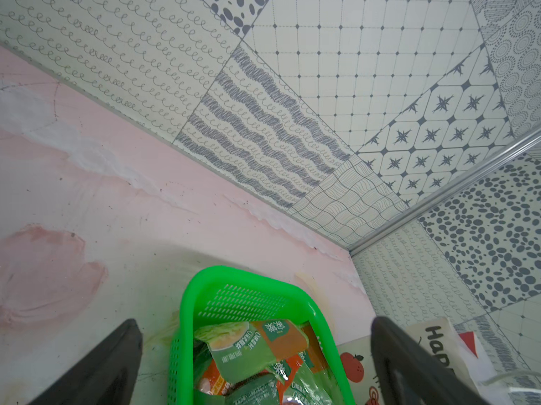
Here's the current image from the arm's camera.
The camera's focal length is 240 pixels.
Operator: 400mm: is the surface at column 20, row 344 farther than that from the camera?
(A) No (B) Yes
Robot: A
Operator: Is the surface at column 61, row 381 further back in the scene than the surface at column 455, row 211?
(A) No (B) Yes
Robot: A
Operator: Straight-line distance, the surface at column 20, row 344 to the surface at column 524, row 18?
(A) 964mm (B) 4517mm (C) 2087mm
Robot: A
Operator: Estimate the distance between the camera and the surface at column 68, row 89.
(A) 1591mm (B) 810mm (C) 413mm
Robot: C
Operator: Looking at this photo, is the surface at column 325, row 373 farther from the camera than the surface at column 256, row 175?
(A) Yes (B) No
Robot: B
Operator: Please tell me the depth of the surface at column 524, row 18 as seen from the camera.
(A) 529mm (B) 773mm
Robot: A
